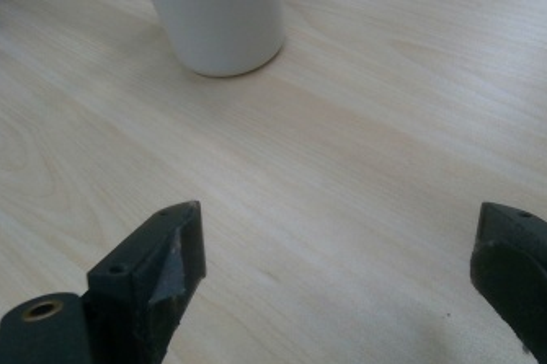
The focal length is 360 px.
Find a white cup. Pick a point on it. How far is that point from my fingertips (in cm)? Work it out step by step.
Where the fingertips would meet: at (332, 216), depth: about 11.2 cm
White cup: at (224, 33), depth: about 19.3 cm
Forward = object depth - fingertip depth = 19.3 - 11.2 = 8.1 cm
Right of the fingertips: about -5.3 cm
Down from the fingertips: about -9.5 cm
Straight-line distance = sqrt(forward^2 + right^2 + down^2) = sqrt(8.1^2 + (-5.3)^2 + (-9.5)^2) = 13.6 cm
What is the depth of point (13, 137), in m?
0.202
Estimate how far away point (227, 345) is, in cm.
12.8
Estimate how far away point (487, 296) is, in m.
0.090
